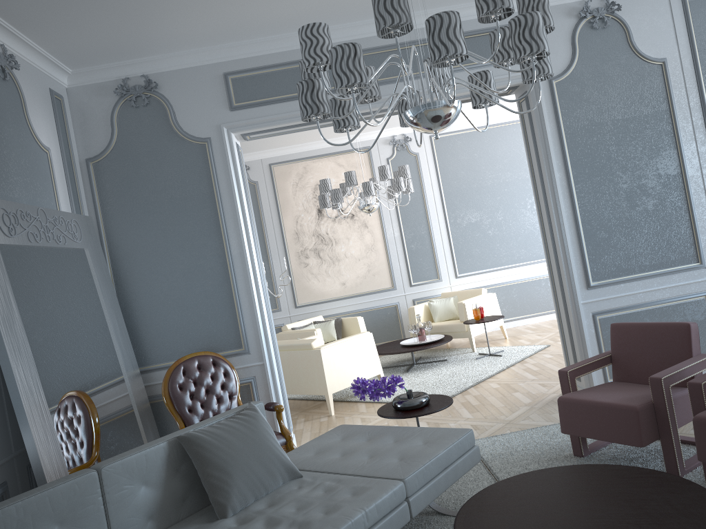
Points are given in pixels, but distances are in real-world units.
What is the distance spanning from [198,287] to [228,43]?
1597 millimetres

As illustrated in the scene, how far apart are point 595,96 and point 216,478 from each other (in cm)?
339

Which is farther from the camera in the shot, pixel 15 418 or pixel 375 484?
pixel 15 418

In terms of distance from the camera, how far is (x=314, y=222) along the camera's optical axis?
25.2 feet

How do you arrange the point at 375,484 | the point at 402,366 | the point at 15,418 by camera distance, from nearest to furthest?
the point at 375,484, the point at 15,418, the point at 402,366

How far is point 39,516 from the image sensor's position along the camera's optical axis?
195 centimetres

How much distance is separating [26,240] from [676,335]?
3.20 metres

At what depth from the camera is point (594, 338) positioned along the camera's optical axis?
409 cm

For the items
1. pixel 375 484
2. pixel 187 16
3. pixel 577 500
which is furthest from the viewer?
pixel 187 16

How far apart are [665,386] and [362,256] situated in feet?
16.9

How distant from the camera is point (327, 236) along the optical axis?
302 inches

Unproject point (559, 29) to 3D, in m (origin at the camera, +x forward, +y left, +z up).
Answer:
(4.11, -1.39, 1.51)

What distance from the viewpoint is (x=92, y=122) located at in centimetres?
399

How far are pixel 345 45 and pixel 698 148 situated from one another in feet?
10.5

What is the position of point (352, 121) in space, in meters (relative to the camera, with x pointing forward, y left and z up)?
(2.62, 0.00, 0.57)

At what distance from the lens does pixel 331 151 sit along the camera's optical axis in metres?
7.69

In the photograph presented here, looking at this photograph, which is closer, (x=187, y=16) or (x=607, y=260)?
(x=187, y=16)

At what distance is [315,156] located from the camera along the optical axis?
25.2ft

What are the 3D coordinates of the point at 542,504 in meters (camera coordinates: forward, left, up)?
(2.20, -0.68, -0.90)

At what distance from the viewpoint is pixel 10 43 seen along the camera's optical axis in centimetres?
328

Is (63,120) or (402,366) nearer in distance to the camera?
(63,120)

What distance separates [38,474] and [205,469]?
2.43ft

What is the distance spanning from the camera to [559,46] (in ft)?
13.5
